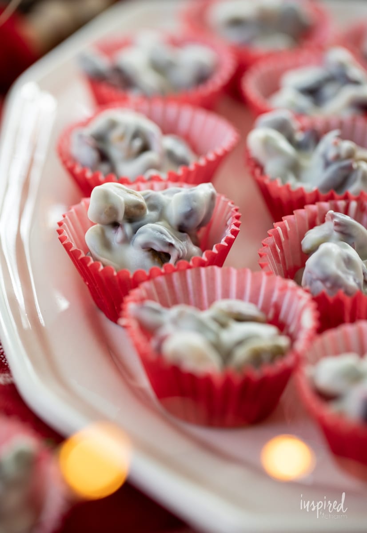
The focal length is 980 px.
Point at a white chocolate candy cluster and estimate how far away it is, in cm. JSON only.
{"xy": [212, 336], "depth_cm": 23.9}
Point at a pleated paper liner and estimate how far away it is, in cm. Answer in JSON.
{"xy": [226, 384], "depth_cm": 23.3}
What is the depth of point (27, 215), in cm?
32.3
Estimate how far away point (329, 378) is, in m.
0.226
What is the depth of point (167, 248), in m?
0.273
